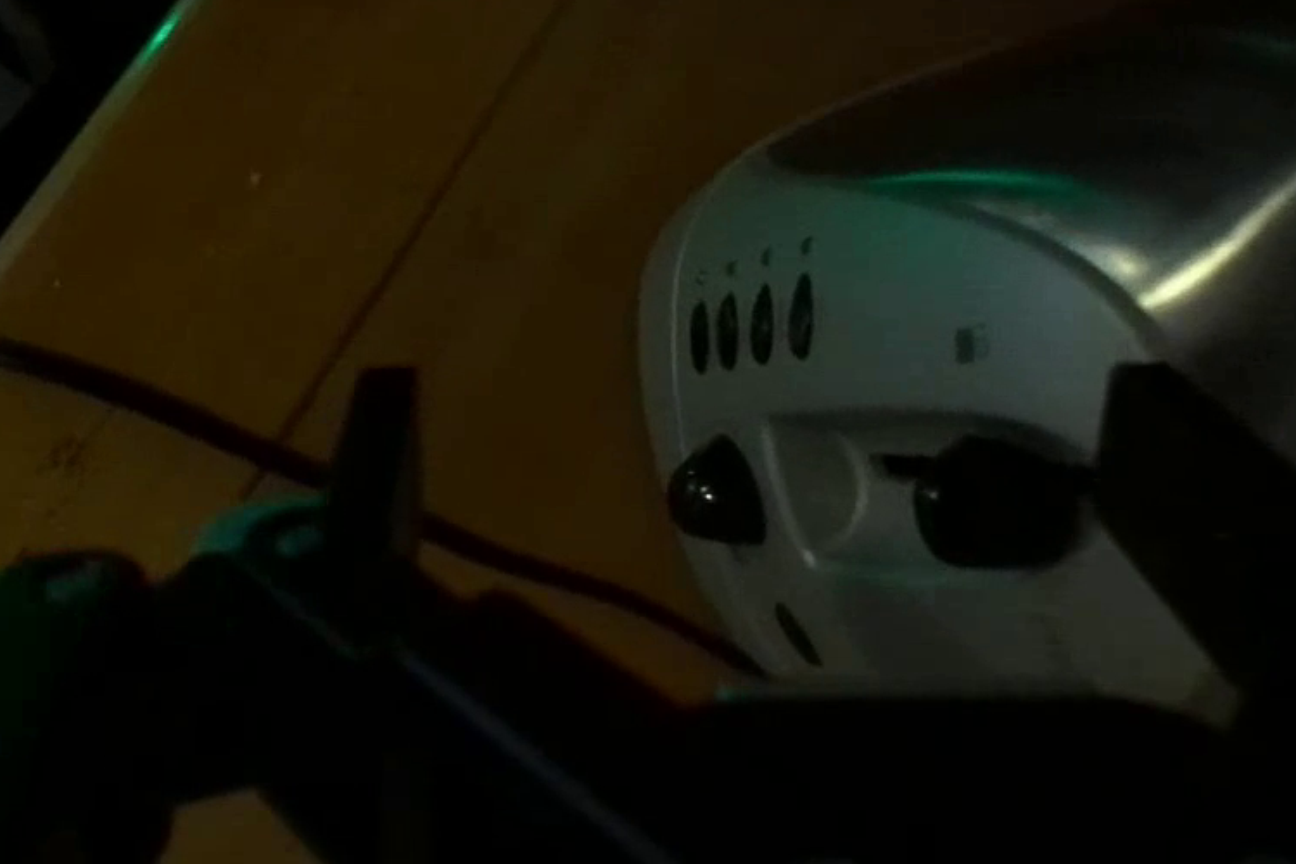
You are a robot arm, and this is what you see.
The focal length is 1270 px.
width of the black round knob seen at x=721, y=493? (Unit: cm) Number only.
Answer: 2.1
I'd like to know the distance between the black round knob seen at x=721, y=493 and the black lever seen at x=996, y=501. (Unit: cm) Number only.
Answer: 8.3
